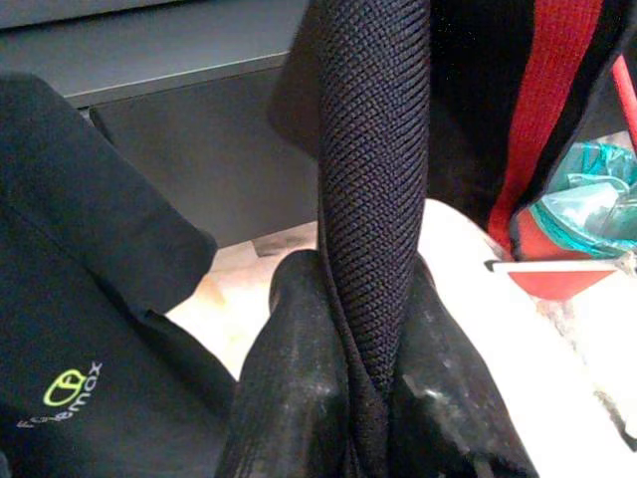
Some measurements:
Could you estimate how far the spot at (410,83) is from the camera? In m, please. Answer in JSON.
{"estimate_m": 0.060}

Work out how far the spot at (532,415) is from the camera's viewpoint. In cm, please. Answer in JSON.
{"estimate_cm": 78.1}

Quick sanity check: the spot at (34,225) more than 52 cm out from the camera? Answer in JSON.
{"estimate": false}

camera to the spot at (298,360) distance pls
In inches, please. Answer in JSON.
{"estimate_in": 2.3}

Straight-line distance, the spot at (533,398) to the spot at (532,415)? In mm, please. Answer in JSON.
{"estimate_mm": 33}

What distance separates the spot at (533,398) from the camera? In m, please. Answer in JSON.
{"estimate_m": 0.798}

